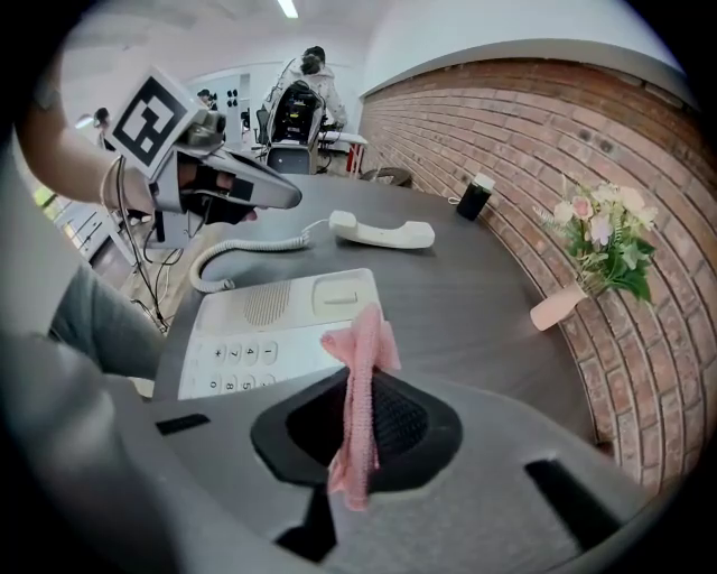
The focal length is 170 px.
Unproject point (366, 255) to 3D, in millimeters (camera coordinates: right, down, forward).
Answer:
(10, -49, 299)

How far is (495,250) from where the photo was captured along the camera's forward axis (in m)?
0.428

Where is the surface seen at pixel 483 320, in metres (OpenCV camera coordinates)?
(0.214, 0.067, 0.253)

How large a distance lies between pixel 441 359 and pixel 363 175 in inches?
59.57

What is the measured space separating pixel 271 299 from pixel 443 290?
263 mm

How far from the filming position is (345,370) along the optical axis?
0.098m

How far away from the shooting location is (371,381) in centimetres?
9.5

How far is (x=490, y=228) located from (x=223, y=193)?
75.0 centimetres

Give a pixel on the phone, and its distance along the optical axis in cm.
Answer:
[270,336], 13.5 cm

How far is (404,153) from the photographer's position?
116.8cm

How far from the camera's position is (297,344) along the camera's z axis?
130 mm

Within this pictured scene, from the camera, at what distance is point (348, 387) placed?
0.094 metres

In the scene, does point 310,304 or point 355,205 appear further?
point 355,205

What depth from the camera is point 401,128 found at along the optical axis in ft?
3.876

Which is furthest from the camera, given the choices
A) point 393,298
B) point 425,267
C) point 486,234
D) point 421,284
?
point 486,234

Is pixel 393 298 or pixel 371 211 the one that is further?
pixel 371 211

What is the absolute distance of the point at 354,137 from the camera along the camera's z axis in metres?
1.442

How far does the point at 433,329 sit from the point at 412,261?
0.446 feet

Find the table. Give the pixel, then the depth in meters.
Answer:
(471, 292), 0.291 meters
